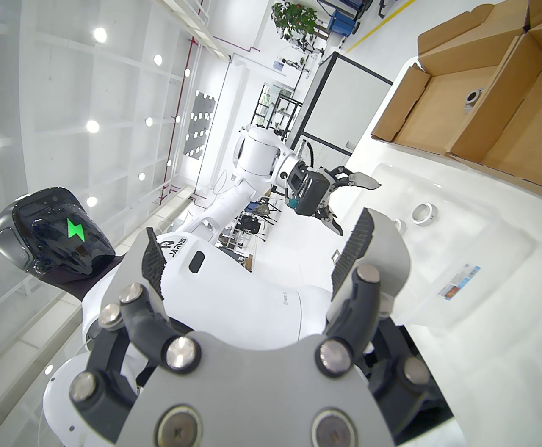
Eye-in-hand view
the surface at x=202, y=45 camera depth: 558 centimetres
the surface at x=192, y=168 distance from lens: 658 centimetres
the surface at x=325, y=149 vs the surface at x=69, y=221 farther: the surface at x=325, y=149
estimated 3D distance, the surface at x=383, y=51 to the surface at x=69, y=221: 365 centimetres
nearer of the surface at x=112, y=255 and the surface at x=383, y=51: the surface at x=112, y=255
depth to the surface at x=394, y=58: 217 centimetres
